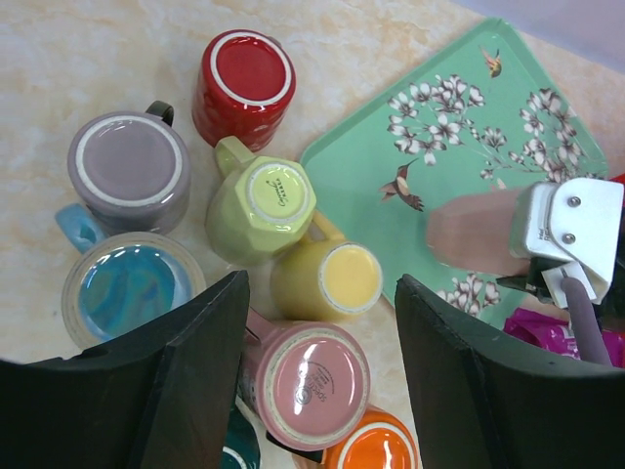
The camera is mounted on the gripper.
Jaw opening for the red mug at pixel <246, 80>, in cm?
8.1 centimetres wide.
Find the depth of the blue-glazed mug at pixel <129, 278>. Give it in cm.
It's roughly 23.6 centimetres from the lens.
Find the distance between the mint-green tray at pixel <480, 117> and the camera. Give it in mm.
That's 526 millimetres.
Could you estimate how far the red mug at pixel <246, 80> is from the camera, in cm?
The red mug at pixel <246, 80> sits about 32.2 centimetres away.
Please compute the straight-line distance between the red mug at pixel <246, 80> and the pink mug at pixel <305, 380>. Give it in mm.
Close to 244 millimetres.
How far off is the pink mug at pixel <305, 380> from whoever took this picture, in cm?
About 26.0 centimetres.
